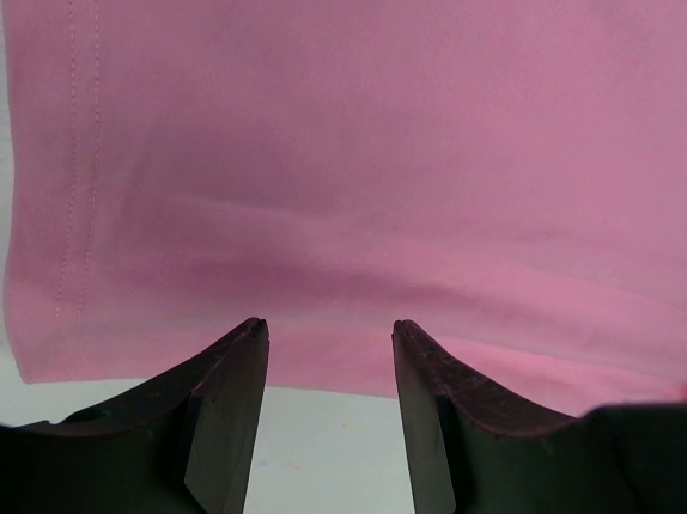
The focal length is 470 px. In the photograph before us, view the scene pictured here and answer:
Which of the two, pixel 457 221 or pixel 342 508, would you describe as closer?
pixel 457 221

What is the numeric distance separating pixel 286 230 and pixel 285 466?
147 mm

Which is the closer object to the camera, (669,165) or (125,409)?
(125,409)

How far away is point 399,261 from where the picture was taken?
0.201m

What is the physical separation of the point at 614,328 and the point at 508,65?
16.8 centimetres

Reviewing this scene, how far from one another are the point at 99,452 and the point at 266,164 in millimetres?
128

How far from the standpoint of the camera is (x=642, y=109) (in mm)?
191

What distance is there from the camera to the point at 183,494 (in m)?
0.074

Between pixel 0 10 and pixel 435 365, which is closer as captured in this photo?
pixel 435 365

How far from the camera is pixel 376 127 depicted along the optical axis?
17.0 centimetres

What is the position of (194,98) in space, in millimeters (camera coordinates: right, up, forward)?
(-47, 50, 150)

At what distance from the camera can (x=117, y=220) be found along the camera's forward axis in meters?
0.164

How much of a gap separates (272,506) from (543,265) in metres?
0.206

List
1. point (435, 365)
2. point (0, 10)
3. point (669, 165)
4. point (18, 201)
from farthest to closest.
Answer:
1. point (669, 165)
2. point (18, 201)
3. point (0, 10)
4. point (435, 365)

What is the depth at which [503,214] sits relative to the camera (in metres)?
0.202

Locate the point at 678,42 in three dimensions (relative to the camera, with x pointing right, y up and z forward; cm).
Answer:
(12.8, 8.2, 18.0)

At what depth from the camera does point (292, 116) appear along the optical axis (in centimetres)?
16.1

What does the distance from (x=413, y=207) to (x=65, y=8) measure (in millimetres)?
129

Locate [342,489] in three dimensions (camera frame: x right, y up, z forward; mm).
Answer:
(0, -143, 280)

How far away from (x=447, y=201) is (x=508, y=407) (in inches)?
4.97

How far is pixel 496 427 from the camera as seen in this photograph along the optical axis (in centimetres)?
6.3

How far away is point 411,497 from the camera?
0.997 feet

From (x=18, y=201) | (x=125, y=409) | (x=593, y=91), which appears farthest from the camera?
(x=593, y=91)
